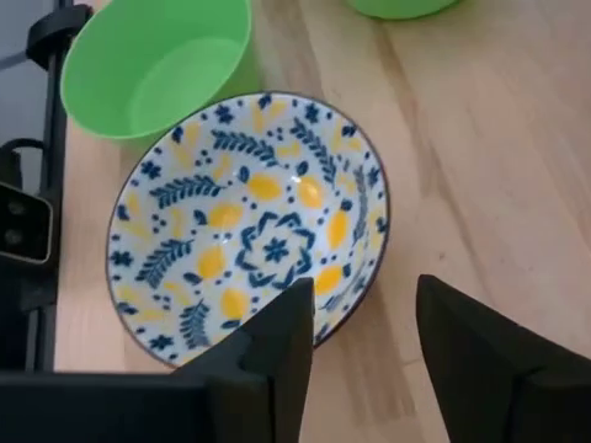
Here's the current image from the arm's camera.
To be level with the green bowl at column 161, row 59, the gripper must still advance 20 centimetres.
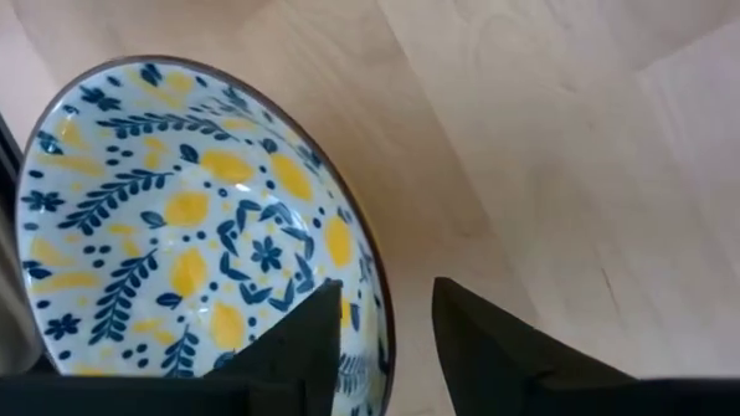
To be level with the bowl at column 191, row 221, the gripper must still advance 4 centimetres.
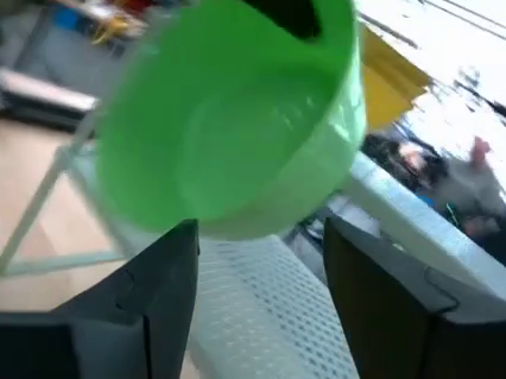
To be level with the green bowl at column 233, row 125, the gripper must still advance 9 centimetres.
